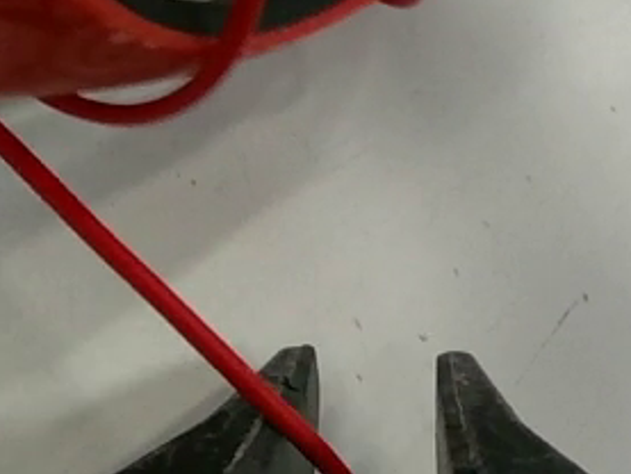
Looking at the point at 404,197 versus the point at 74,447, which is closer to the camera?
the point at 74,447

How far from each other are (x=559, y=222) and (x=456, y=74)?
0.048 meters

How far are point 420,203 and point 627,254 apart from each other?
0.294 ft

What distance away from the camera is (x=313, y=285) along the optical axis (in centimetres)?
16.8

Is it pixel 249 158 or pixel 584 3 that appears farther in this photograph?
pixel 584 3

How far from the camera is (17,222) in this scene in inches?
5.25

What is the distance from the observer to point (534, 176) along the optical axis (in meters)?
0.231

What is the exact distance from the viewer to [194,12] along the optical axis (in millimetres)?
92

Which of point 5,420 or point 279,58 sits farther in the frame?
point 279,58

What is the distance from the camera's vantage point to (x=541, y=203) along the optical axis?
229 mm

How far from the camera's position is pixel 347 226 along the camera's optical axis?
179 millimetres

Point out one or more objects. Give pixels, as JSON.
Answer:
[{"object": "cable", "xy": [151, 292]}]

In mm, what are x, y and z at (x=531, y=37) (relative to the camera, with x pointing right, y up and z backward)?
(62, 57, -251)

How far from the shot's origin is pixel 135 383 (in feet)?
0.453

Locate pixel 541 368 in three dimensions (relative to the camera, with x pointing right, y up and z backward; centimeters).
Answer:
(5.4, -3.1, -20.8)

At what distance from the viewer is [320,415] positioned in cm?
15.4

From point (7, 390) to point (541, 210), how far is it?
5.75 inches
